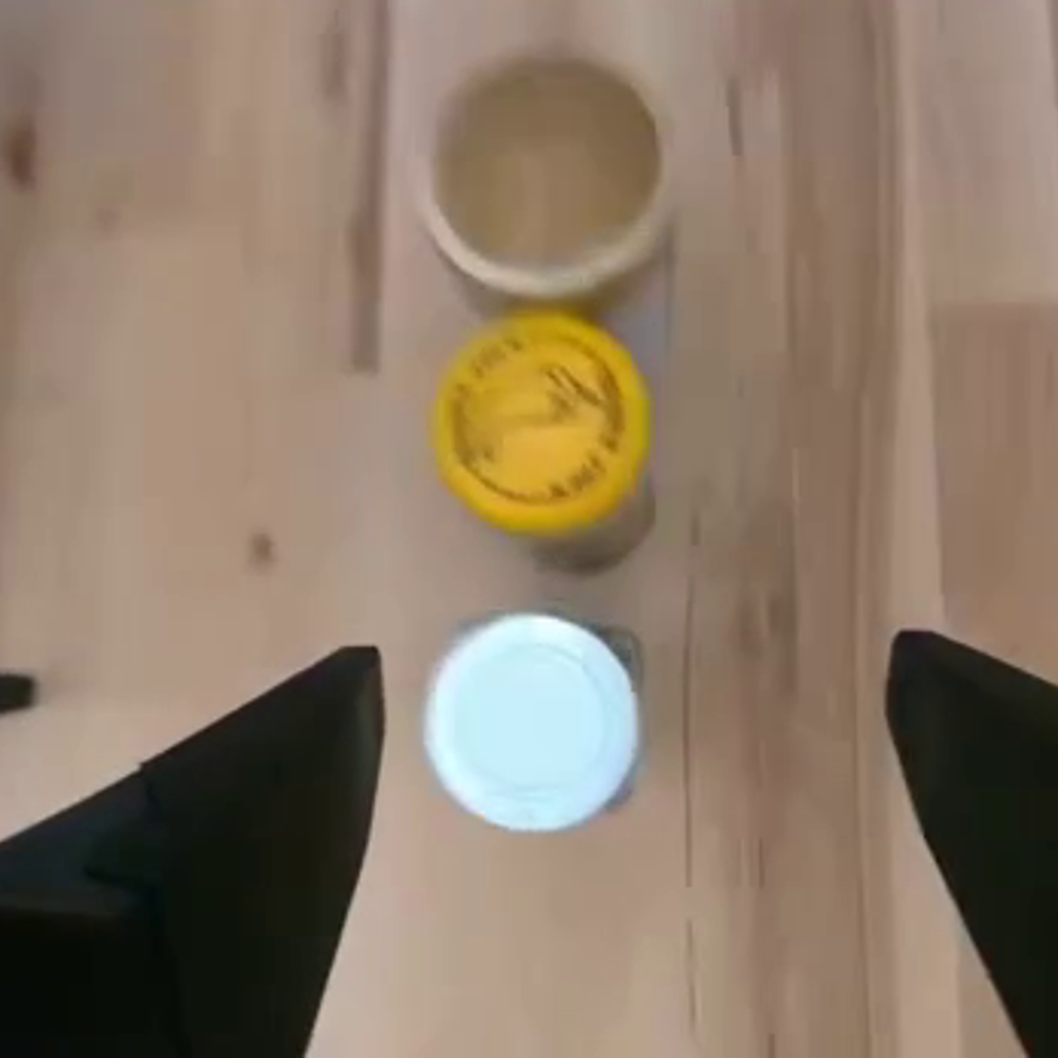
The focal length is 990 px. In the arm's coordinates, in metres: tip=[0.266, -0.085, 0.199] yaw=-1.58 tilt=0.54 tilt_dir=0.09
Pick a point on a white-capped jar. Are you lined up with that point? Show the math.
White-capped jar: pixel (532, 724)
Going straight down, the gripper lands at: (621, 701)
Error right in the picture ≈ -0.019 m
Error up in the picture ≈ -0.004 m
Picture right, in the arm's axes = (cos(yaw), sin(yaw)) = (cos(-1.58), sin(-1.58)) = (-0.009, -1.000)
Picture up, in the arm's axes = (-sin(yaw), cos(yaw)) = (1.000, -0.009)
Move = error right · picture right + error up · picture up = -0.019 · (-0.009, -1.000) + (-0.004) · (1.000, -0.009) = (-0.004, 0.019) m
New position = tip + move = (0.266, -0.085) + (-0.004, 0.019) = (0.262, -0.066) m
Distance to move = √((-0.004)² + 0.019²) = 0.019 m
Lined up (within 0.02 m)? 0.019 < 0.02, so yes
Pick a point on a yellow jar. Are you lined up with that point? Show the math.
Yellow jar: pixel (538, 425)
Going straight down, the gripper lands at: (621, 701)
Error right in the picture ≈ -0.017 m
Error up in the picture ≈ 0.059 m
Picture right, in the arm's axes = (cos(yaw), sin(yaw)) = (cos(-1.58), sin(-1.58)) = (-0.009, -1.000)
Picture up, in the arm's axes = (-sin(yaw), cos(yaw)) = (1.000, -0.009)
Move = error right · picture right + error up · picture up = -0.017 · (-0.009, -1.000) + 0.059 · (1.000, -0.009) = (0.059, 0.016) m
New position = tip + move = (0.266, -0.085) + (0.059, 0.016) = (0.325, -0.069) m
Distance to move = √(0.059² + 0.016²) = 0.061 m
Lined up (within 0.02 m)? 0.061 ≥ 0.02, so no
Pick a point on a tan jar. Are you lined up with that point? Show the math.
Tan jar: pixel (547, 175)
Going straight down, the gripper lands at: (621, 701)
Error right in the picture ≈ -0.014 m
Error up in the picture ≈ 0.117 m
Picture right, in the arm's axes = (cos(yaw), sin(yaw)) = (cos(-1.58), sin(-1.58)) = (-0.009, -1.000)
Picture up, in the arm's axes = (-sin(yaw), cos(yaw)) = (1.000, -0.009)
Move = error right · picture right + error up · picture up = -0.014 · (-0.009, -1.000) + 0.117 · (1.000, -0.009) = (0.117, 0.013) m
New position = tip + move = (0.266, -0.085) + (0.117, 0.013) = (0.383, -0.072) m
Distance to move = √(0.117² + 0.013²) = 0.118 m
Lined up (within 0.02 m)? 0.118 ≥ 0.02, so no
